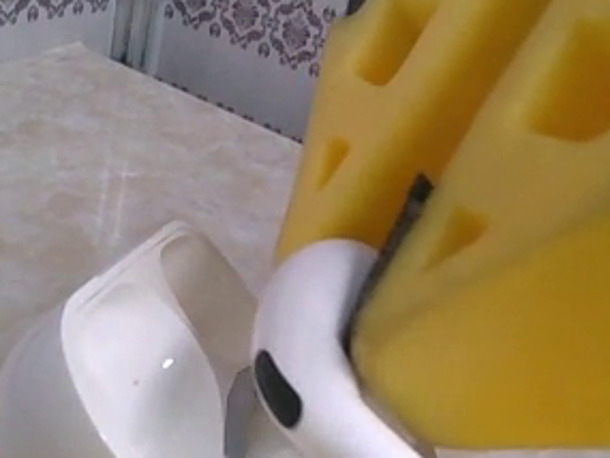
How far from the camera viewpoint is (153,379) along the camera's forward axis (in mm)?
79

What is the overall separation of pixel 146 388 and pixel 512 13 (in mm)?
49

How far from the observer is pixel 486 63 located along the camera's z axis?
0.080 metres

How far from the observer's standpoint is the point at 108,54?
2.957 feet

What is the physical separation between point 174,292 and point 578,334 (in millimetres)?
43

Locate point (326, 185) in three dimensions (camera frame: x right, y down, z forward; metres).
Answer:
(0.002, -0.004, 0.084)

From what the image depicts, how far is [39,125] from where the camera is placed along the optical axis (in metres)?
0.682

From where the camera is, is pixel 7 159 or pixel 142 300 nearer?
pixel 142 300

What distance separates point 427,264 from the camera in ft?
0.215

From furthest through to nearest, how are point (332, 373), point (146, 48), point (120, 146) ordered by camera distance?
point (146, 48) → point (120, 146) → point (332, 373)

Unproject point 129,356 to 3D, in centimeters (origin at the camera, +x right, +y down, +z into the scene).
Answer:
(-1.6, 1.2, 7.8)

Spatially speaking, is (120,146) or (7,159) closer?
(7,159)

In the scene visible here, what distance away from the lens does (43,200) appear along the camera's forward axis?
580 millimetres

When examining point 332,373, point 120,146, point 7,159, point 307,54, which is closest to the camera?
point 332,373

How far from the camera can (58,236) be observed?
54.3 cm

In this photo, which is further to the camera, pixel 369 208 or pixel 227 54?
pixel 227 54

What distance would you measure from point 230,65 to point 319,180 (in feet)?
2.653

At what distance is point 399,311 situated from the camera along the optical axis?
65mm

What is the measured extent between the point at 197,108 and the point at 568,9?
73.9 cm

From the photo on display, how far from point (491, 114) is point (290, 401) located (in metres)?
0.028

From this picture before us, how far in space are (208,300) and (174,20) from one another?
84.1 cm

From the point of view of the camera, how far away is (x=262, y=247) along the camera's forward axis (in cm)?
59.2

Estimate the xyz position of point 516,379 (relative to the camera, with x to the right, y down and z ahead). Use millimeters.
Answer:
(16, 12, 65)
